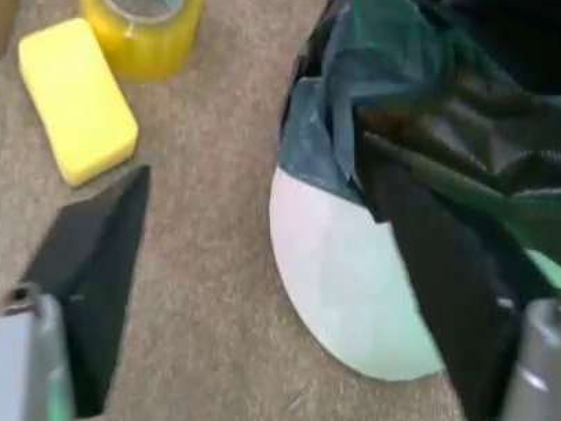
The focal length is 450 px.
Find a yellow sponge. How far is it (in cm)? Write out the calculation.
Location: (90, 124)
Edge pixels: (40, 115), (116, 85)
Apparent size = √((116 - 40)² + (115 - 85)²) = 82 px
Physical size ≈ 6.6 cm
Depth = focal length · physical size / apparent size = 450 · 6.6 / 82 = 36.2 cm
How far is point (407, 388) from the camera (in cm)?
39.7
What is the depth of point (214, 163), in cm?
43.1
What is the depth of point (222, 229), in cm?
40.8
